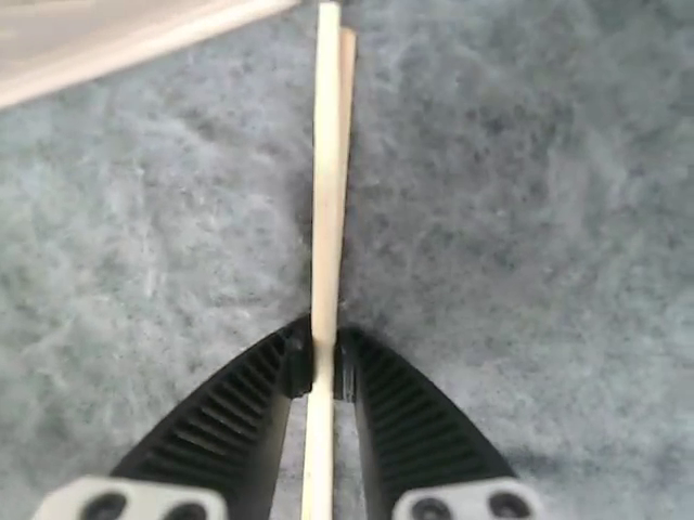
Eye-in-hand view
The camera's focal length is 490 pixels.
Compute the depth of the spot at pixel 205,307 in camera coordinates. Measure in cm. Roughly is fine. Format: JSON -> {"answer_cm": 12}
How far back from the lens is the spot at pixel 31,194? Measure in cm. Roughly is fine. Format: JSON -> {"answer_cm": 12}
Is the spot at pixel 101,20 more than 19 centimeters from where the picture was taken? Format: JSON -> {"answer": false}
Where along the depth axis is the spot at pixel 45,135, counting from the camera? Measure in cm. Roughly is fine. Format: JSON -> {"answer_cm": 12}
